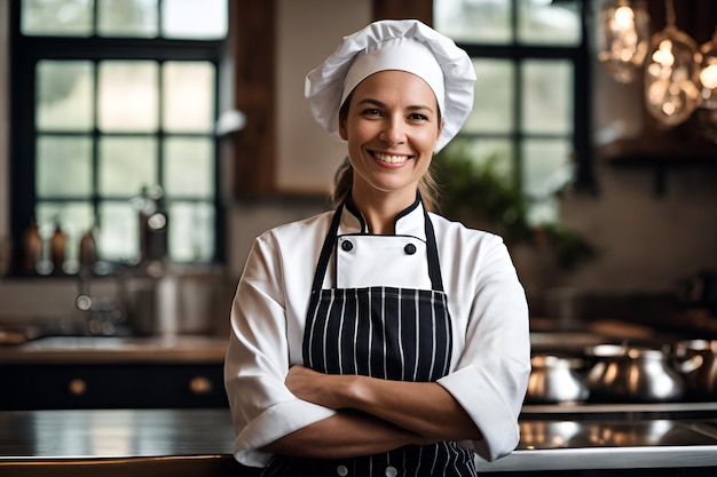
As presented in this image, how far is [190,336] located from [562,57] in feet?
8.52

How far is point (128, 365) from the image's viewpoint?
3762 mm

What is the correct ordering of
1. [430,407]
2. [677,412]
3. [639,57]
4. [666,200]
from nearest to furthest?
[430,407] < [677,412] < [639,57] < [666,200]

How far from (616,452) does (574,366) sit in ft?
2.23

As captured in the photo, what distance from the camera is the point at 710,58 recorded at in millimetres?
2602

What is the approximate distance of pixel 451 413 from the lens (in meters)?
1.54

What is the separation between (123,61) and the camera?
501 cm

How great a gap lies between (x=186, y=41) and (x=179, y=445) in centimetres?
351

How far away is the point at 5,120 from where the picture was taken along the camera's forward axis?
4887 mm

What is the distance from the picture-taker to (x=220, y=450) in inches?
70.4

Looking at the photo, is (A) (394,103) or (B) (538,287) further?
(B) (538,287)

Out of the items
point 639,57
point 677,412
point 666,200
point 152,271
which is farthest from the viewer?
point 666,200

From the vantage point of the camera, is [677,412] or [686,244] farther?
[686,244]

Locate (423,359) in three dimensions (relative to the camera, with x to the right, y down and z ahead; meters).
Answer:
(0.11, 0.21, 1.62)

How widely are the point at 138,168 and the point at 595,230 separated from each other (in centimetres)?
251

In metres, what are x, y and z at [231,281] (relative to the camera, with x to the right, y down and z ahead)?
(-0.64, 0.22, 4.73)

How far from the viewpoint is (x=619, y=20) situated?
2.77 m

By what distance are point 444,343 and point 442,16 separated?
12.2 ft

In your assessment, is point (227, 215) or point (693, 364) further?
point (227, 215)

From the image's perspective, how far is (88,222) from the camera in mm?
5004

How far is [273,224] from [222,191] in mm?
397

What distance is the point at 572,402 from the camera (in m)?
2.18

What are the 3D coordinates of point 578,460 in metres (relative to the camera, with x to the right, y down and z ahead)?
(0.42, 0.42, 1.76)
